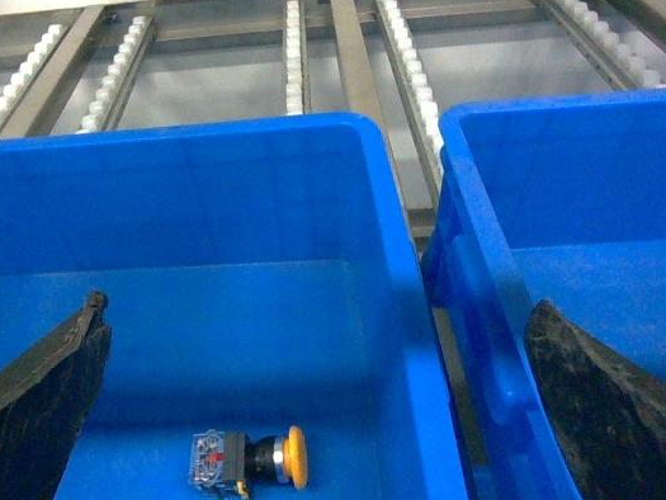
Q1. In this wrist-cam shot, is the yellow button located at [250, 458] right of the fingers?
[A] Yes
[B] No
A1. B

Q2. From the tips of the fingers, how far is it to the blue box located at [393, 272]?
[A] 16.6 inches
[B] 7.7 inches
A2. B

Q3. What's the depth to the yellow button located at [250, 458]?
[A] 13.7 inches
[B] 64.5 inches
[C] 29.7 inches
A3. A

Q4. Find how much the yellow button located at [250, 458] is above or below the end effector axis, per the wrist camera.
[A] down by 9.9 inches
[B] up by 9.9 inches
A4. A

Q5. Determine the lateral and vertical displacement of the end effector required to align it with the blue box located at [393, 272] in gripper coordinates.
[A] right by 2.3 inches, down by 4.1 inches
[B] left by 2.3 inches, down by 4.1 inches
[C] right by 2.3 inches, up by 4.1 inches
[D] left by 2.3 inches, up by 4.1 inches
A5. A

